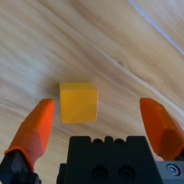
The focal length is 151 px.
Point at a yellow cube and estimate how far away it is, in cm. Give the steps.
Pixel: (78, 102)
Edges: (60, 102), (97, 102)
Apparent span = 97 - 60 = 37 px
Actual span ≈ 4.0 cm
Distance from the camera = focal length × actual span / apparent span = 151 × 4.0 / 37 = 16.3 cm
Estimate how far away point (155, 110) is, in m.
0.12
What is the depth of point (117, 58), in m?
0.20
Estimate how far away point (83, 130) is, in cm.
21.7
